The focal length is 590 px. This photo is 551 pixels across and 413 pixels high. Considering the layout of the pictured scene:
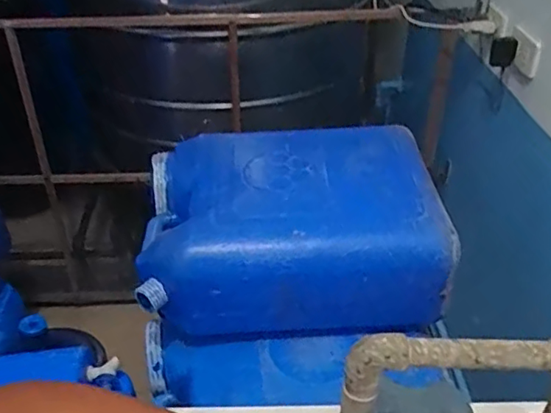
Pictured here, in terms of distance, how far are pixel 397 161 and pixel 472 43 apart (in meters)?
0.757

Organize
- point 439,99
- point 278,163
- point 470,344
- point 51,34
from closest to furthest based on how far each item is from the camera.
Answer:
1. point 470,344
2. point 278,163
3. point 51,34
4. point 439,99

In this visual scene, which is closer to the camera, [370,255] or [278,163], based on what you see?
[370,255]

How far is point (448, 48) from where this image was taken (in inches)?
60.86

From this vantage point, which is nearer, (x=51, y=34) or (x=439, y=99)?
(x=51, y=34)

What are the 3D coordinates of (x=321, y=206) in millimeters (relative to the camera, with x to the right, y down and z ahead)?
(62, 0, 791)

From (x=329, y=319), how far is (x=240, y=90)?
1.069m

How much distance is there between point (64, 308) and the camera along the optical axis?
184.3 centimetres

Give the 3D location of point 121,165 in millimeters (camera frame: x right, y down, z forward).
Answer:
(-454, -121, 1728)

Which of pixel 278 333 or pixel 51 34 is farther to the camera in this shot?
pixel 51 34

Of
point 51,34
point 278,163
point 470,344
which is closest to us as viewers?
point 470,344

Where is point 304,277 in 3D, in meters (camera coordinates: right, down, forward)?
(0.037, 0.090, 0.748)

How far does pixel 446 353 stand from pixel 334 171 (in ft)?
1.451

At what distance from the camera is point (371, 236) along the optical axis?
74.4cm

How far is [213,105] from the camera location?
5.158 ft

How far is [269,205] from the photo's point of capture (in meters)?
0.769

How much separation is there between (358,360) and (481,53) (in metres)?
1.185

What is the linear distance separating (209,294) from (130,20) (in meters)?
0.962

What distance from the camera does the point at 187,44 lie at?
5.206ft

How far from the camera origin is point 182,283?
75.3 centimetres

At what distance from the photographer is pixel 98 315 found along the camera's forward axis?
1.853 meters

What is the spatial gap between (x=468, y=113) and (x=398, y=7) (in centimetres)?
32.3

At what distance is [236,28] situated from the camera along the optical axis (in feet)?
4.948
